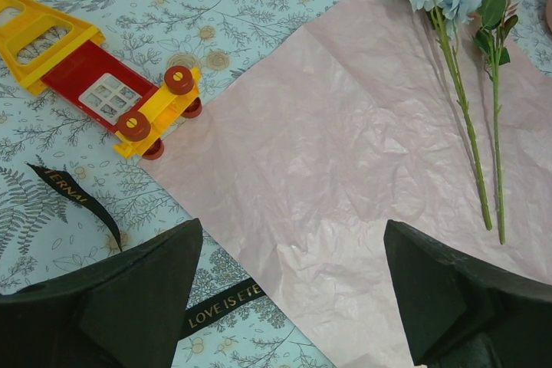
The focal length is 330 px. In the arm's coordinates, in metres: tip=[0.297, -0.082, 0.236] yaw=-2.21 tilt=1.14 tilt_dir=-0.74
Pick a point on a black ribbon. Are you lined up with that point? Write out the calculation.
Black ribbon: at (57, 179)
Spot straight below the gripper: (251, 254)
Error right in the image ≈ -0.196 m
Error up in the image ≈ 0.069 m
Image right, in the arm's axes = (cos(yaw), sin(yaw)) = (cos(-2.21), sin(-2.21)) = (-0.597, -0.803)
Image up, in the arm's axes = (-sin(yaw), cos(yaw)) = (0.803, -0.597)
Move = error right × image right + error up × image up = -0.196 × (-0.597, -0.803) + 0.069 × (0.803, -0.597) = (0.172, 0.116) m
Target = tip + move = (0.297, -0.082) + (0.172, 0.116) = (0.469, 0.034) m
Distance to move = √(0.172² + 0.116²) = 0.207 m
Lined up (within 0.02 m)? 0.207 ≥ 0.02, so no
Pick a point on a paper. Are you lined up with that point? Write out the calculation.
Paper: at (321, 152)
Spot straight below the gripper: (251, 254)
Error right in the image ≈ 0.079 m
Error up in the image ≈ 0.122 m
Image right, in the arm's axes = (cos(yaw), sin(yaw)) = (cos(-2.21), sin(-2.21)) = (-0.597, -0.803)
Image up, in the arm's axes = (-sin(yaw), cos(yaw)) = (0.803, -0.597)
Move = error right × image right + error up × image up = 0.079 × (-0.597, -0.803) + 0.122 × (0.803, -0.597) = (0.051, -0.136) m
Target = tip + move = (0.297, -0.082) + (0.051, -0.136) = (0.348, -0.218) m
Distance to move = √(0.051² + (-0.136)²) = 0.145 m
Lined up (within 0.02 m)? 0.145 ≥ 0.02, so no
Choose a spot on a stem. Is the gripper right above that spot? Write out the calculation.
Stem: at (450, 53)
Spot straight below the gripper: (251, 254)
Error right in the image ≈ 0.260 m
Error up in the image ≈ 0.275 m
Image right, in the arm's axes = (cos(yaw), sin(yaw)) = (cos(-2.21), sin(-2.21)) = (-0.597, -0.803)
Image up, in the arm's axes = (-sin(yaw), cos(yaw)) = (0.803, -0.597)
Move = error right × image right + error up × image up = 0.260 × (-0.597, -0.803) + 0.275 × (0.803, -0.597) = (0.066, -0.373) m
Target = tip + move = (0.297, -0.082) + (0.066, -0.373) = (0.363, -0.455) m
Distance to move = √(0.066² + (-0.373)²) = 0.379 m
Lined up (within 0.02 m)? 0.379 ≥ 0.02, so no
